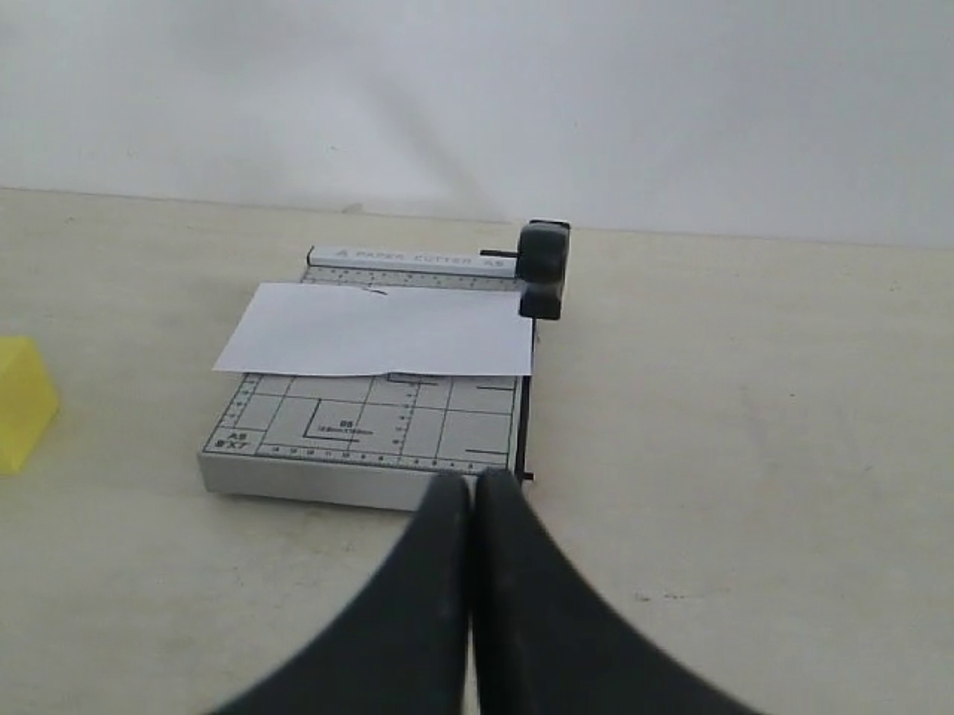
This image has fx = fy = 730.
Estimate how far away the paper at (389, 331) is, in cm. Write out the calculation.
Physical span ≈ 20.0 cm
Endpoints: (237, 327), (530, 336)
Span in the image = √((530 − 237)² + (336 − 327)²) = 293 px
Distance from the camera = focal length × physical span / span in the image = 730 × 20.0 / 293 = 49.8 cm
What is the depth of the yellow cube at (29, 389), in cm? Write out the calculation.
Physical span ≈ 7.3 cm
Endpoints: (29, 338), (29, 455)
Span in the image = 455 − 338 = 117 px
Distance from the camera = focal length × physical span / span in the image = 730 × 7.3 / 117 = 45.5 cm
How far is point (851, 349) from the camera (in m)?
0.541
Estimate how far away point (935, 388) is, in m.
0.505
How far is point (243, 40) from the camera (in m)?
0.632
